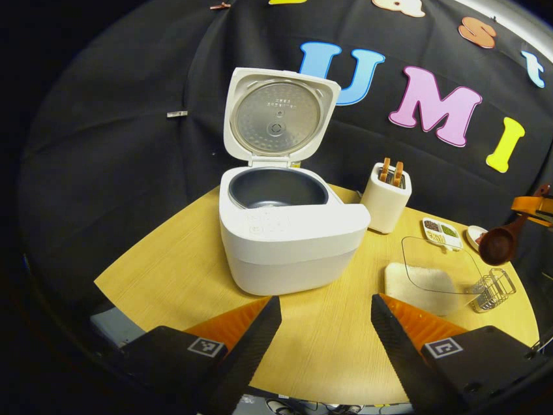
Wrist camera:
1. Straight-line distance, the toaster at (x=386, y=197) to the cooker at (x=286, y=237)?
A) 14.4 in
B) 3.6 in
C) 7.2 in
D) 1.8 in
A) 14.4 in
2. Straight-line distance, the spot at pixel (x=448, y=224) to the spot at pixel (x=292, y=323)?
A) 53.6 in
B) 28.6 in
B) 28.6 in
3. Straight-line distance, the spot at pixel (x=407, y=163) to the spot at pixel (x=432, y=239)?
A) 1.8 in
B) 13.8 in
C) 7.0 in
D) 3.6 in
B) 13.8 in
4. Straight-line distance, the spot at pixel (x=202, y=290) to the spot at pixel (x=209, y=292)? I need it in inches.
0.5 in.
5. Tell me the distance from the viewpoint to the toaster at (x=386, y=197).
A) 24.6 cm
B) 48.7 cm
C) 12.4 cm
B) 48.7 cm
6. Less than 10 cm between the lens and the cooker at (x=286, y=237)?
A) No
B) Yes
A) No
